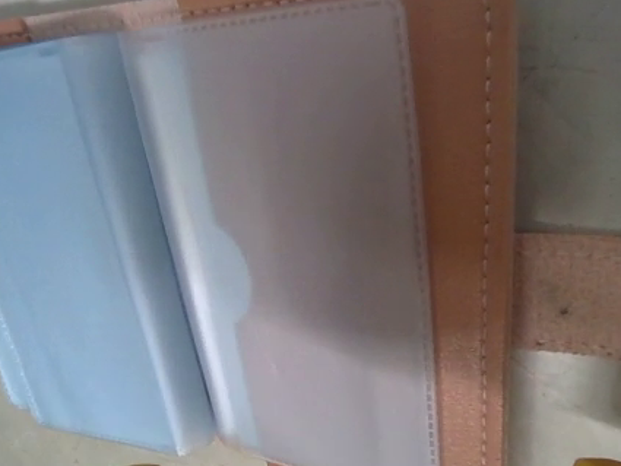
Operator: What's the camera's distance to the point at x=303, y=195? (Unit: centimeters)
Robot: around 9.6 centimeters
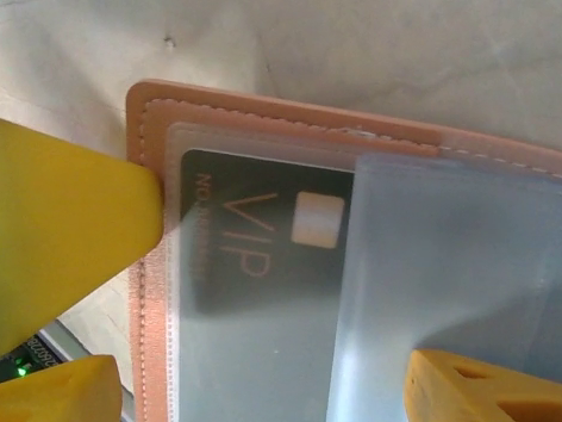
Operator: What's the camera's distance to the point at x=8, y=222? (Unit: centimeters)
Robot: around 6.3 centimeters
